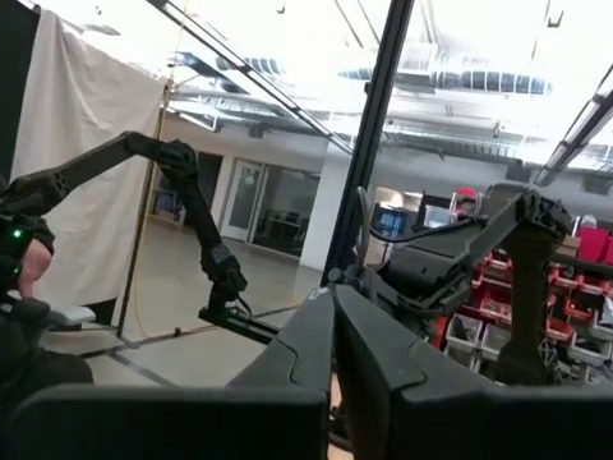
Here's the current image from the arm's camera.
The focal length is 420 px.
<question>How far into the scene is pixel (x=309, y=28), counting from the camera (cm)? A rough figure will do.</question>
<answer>341 centimetres.</answer>
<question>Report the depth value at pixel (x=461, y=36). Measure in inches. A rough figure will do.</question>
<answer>124 inches.</answer>
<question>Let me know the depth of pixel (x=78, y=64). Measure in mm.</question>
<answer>1909 millimetres.</answer>
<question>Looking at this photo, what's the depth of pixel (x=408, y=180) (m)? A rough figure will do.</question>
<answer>4.39 metres.</answer>
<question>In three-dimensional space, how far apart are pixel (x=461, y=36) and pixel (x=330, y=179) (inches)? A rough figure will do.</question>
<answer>75 inches.</answer>
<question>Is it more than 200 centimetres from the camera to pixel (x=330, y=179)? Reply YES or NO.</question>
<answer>YES.</answer>
